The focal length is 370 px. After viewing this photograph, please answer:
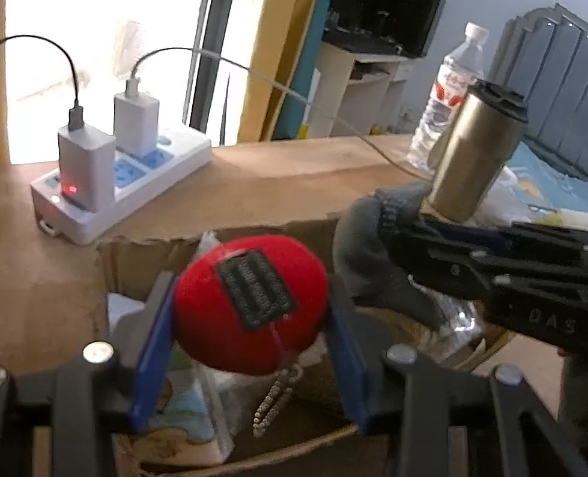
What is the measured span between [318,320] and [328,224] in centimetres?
14.7

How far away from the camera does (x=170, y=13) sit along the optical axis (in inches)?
49.02

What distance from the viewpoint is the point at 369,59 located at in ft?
3.881

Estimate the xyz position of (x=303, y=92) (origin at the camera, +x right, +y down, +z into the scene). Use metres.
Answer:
(0.039, -0.475, 1.142)

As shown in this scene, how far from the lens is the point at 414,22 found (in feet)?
4.986

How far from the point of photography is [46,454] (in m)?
0.140

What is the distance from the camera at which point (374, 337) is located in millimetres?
92

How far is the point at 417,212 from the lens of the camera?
7.86 inches

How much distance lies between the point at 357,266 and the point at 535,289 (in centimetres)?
8.6

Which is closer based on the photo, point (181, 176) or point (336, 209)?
point (181, 176)

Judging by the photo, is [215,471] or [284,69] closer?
[215,471]

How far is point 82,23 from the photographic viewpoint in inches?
46.72

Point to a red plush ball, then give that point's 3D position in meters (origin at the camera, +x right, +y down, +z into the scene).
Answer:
(250, 312), at (-0.012, 0.020, 0.099)

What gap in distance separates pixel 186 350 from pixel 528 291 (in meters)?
0.122

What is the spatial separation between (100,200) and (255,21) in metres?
0.769

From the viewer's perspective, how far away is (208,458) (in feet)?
0.452

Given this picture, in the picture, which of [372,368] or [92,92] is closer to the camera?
[372,368]

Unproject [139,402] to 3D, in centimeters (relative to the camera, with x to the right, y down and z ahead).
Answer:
(-3.3, 3.8, 7.1)
